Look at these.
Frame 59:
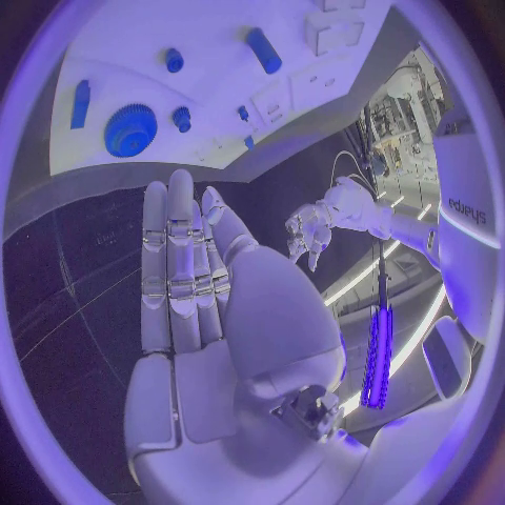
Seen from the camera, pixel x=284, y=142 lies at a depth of 44.5 cm.
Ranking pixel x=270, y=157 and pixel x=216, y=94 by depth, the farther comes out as pixel x=270, y=157.
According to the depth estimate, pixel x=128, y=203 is 59.2 cm from the camera.
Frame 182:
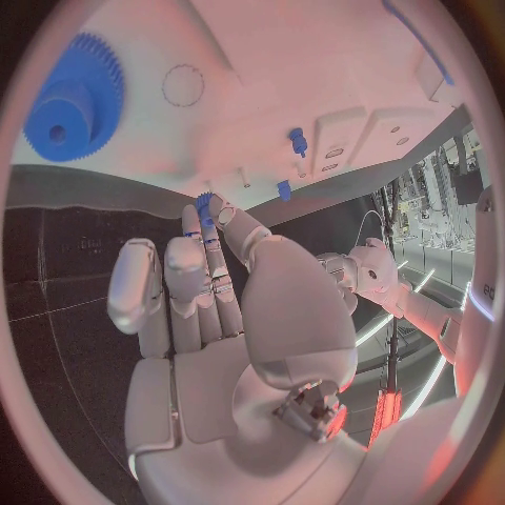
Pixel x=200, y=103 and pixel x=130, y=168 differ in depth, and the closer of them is pixel x=200, y=103.
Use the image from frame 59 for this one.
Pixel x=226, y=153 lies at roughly 32.4 cm from the camera.
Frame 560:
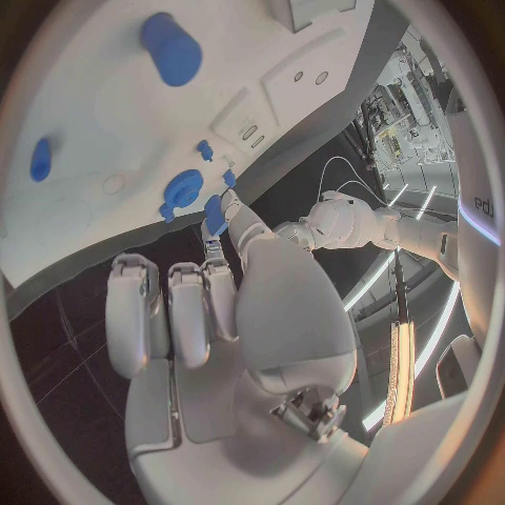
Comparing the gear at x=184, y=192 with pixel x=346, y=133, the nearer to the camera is the gear at x=184, y=192.
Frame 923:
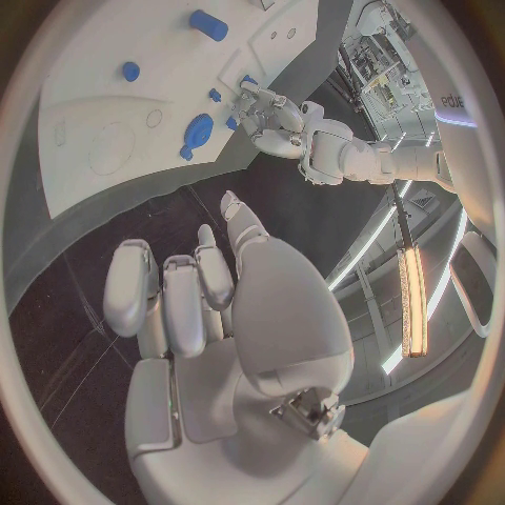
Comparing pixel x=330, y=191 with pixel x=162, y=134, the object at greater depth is pixel x=330, y=191.
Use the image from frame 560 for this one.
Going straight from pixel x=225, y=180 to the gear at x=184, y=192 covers 9.8 cm.
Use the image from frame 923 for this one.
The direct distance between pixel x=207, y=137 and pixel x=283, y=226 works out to 100.6 cm.
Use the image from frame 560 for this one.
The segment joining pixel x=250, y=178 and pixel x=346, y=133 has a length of 58.5 cm.
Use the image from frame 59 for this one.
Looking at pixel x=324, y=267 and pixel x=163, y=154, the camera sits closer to pixel x=163, y=154.
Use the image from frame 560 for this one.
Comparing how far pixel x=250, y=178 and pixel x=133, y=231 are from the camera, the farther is pixel x=250, y=178.
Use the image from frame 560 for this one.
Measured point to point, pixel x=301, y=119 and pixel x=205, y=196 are 23.4 cm apart.
